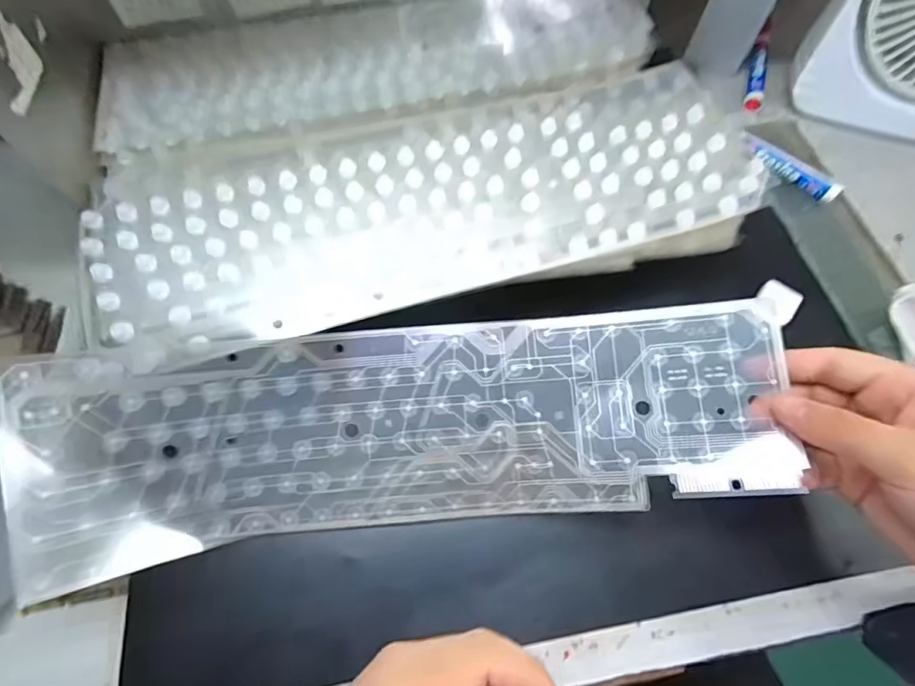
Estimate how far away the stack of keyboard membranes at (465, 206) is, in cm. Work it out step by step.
Edge pixels: (86, 279), (757, 160)
Physical span ~ 42.4 cm
Span in pixels = sqrt((757 - 86)**2 + (279 - 160)**2) = 681 px
Focal length ~ 490 px
Depth = focal length * physical span / span in pixels = 490 * 42.4 / 681 = 30.5 cm
